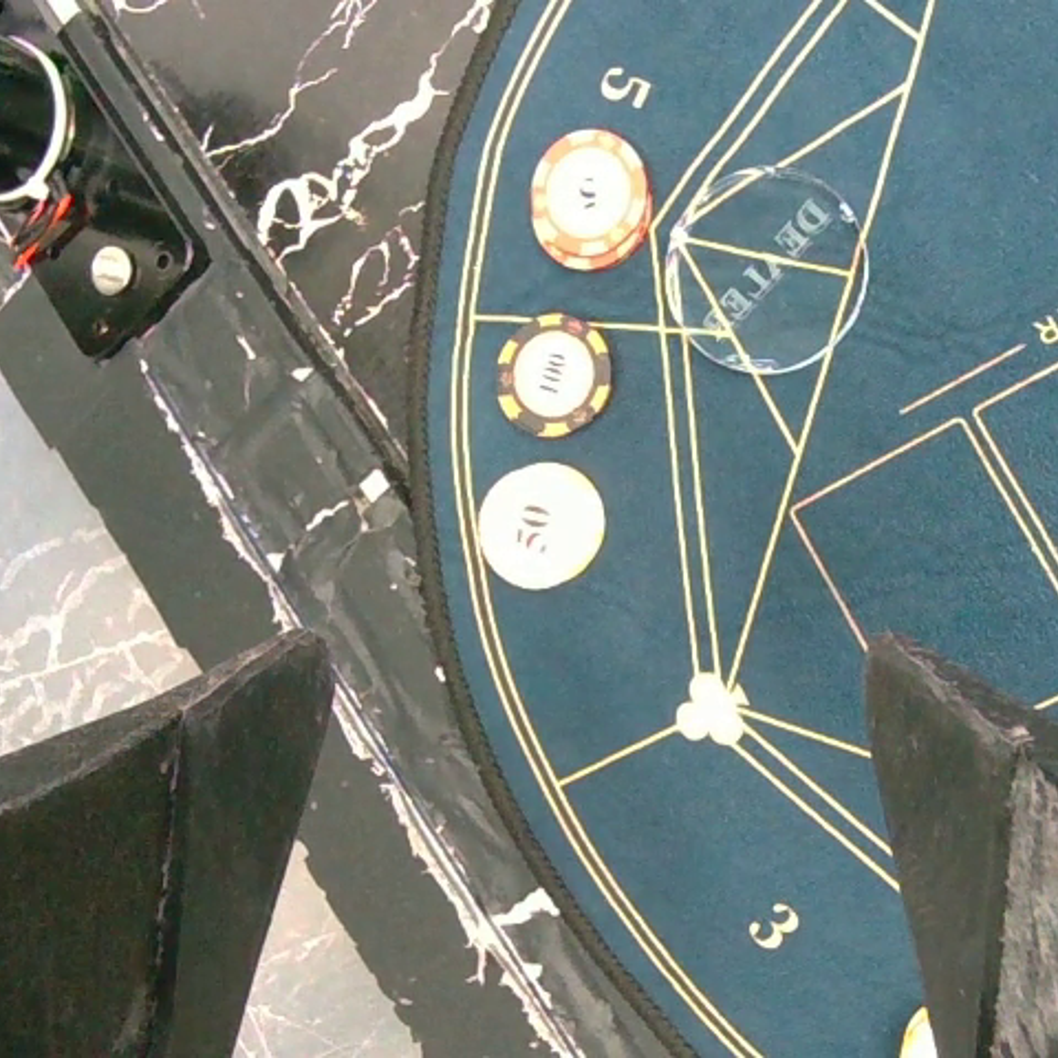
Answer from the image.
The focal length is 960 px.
### Tell me the width of the disc near x=538, y=516 in the real world.
43 millimetres

### Depth to the disc near x=538, y=516, please.
320 millimetres

